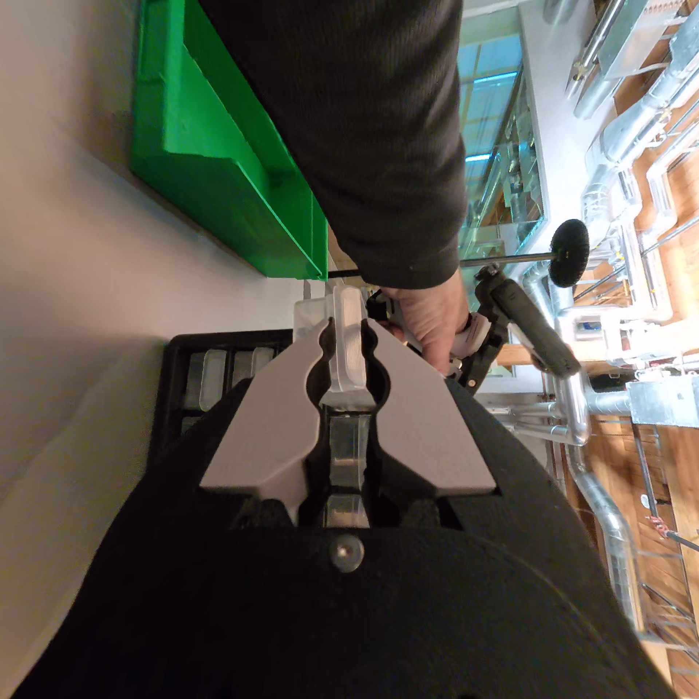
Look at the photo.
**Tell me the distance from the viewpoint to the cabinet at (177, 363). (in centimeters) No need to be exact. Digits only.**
27

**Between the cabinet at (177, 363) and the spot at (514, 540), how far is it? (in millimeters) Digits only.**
287

